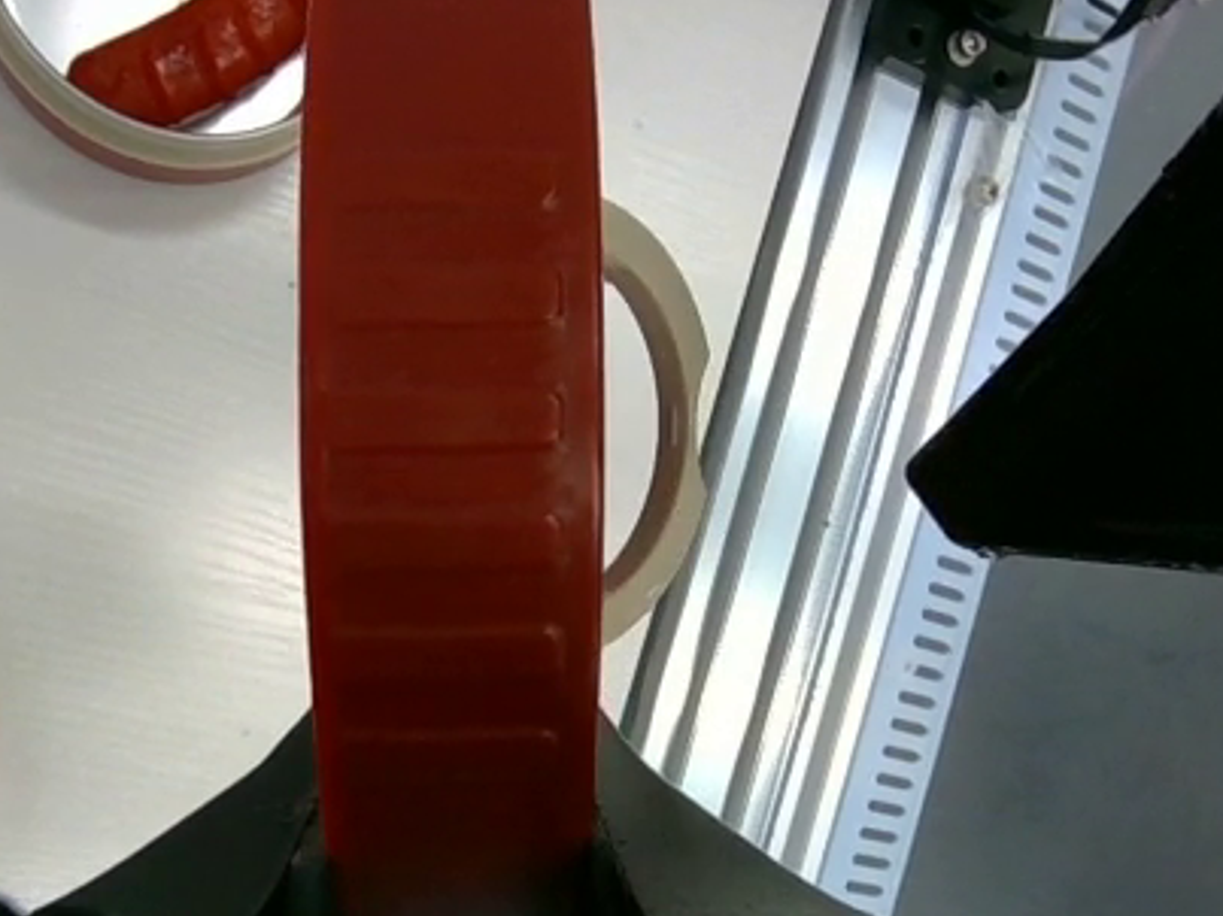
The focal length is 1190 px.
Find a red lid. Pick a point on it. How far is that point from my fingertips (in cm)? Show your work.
Where the fingertips would meet: at (456, 700), depth: about 14.9 cm
Red lid: at (450, 198), depth: about 7.5 cm
Forward = object depth - fingertip depth = 7.5 - 14.9 = -7.4 cm
Right of the fingertips: about -0.1 cm
Down from the fingertips: about -4.1 cm
Total distance = sqrt(forward^2 + right^2 + down^2) = sqrt((-7.4)^2 + (-0.1)^2 + (-4.1)^2) = 8.5 cm
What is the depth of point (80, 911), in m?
0.07
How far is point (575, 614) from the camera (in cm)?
7.9
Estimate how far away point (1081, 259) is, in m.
0.47
